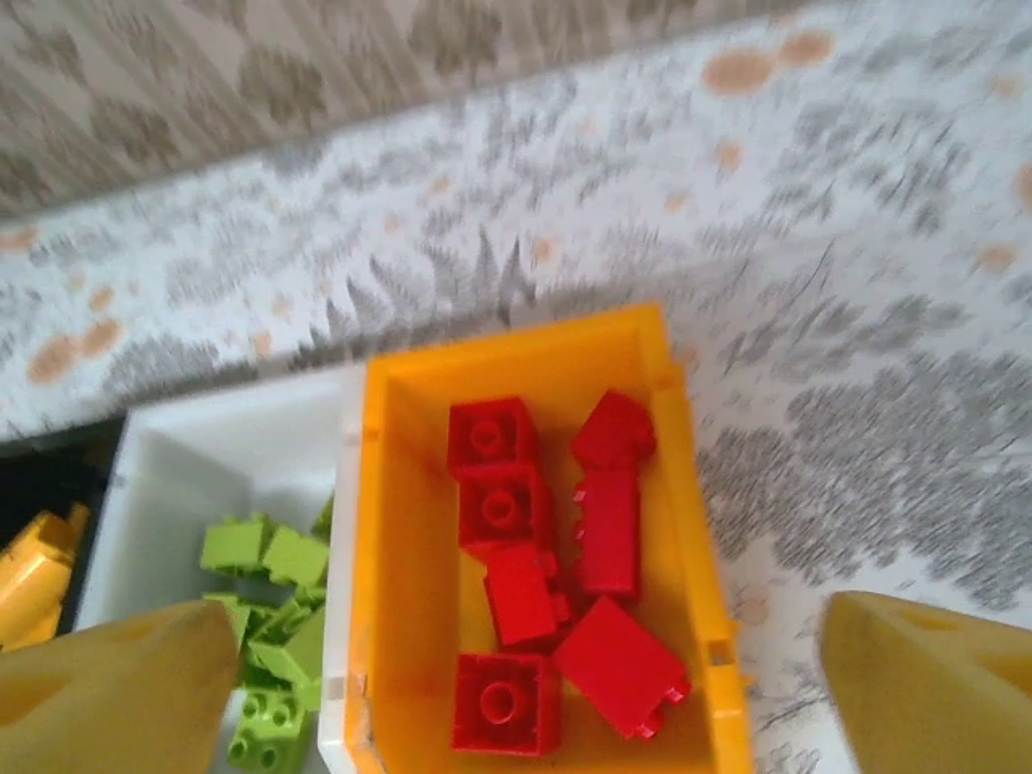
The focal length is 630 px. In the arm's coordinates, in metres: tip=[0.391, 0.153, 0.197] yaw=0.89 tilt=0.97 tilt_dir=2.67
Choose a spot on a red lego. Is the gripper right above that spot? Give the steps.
Red lego: pixel (610, 657)
Going straight down, the gripper lands at: (650, 685)
Error right in the picture ≈ -0.013 m
Error up in the picture ≈ 0.010 m
Picture right, in the arm's axes = (cos(yaw), sin(yaw)) = (cos(0.89), sin(0.89)) = (0.629, 0.777)
Picture up, in the arm's axes = (-sin(yaw), cos(yaw)) = (-0.777, 0.629)
Move = error right · picture right + error up · picture up = -0.013 · (0.629, 0.777) + 0.010 · (-0.777, 0.629) = (-0.016, -0.004) m
Goal = tip + move = (0.391, 0.153) + (-0.016, -0.004) = (0.375, 0.149) m
Length of the move = √((-0.016)² + (-0.004)²) = 0.016 m
Lined up (within 0.02 m)? 0.016 < 0.02, so yes
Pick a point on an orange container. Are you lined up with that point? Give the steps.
Orange container: pixel (421, 611)
Going straight down, the gripper lands at: (650, 685)
Error right in the picture ≈ -0.081 m
Error up in the picture ≈ 0.027 m
Picture right, in the arm's axes = (cos(yaw), sin(yaw)) = (cos(0.89), sin(0.89)) = (0.629, 0.777)
Picture up, in the arm's axes = (-sin(yaw), cos(yaw)) = (-0.777, 0.629)
Move = error right · picture right + error up · picture up = -0.081 · (0.629, 0.777) + 0.027 · (-0.777, 0.629) = (-0.072, -0.046) m
Goal = tip + move = (0.391, 0.153) + (-0.072, -0.046) = (0.319, 0.107) m
Length of the move = √((-0.072)² + (-0.046)²) = 0.085 m
Lined up (within 0.02 m)? 0.085 ≥ 0.02, so no
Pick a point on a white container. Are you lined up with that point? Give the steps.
White container: pixel (260, 447)
Going straight down, the gripper lands at: (650, 685)
Error right in the picture ≈ -0.167 m
Error up in the picture ≈ 0.106 m
Picture right, in the arm's axes = (cos(yaw), sin(yaw)) = (cos(0.89), sin(0.89)) = (0.629, 0.777)
Picture up, in the arm's axes = (-sin(yaw), cos(yaw)) = (-0.777, 0.629)
Move = error right · picture right + error up · picture up = -0.167 · (0.629, 0.777) + 0.106 · (-0.777, 0.629) = (-0.187, -0.063) m
Goal = tip + move = (0.391, 0.153) + (-0.187, -0.063) = (0.204, 0.090) m
Length of the move = √((-0.187)² + (-0.063)²) = 0.197 m
Lined up (within 0.02 m)? 0.197 ≥ 0.02, so no
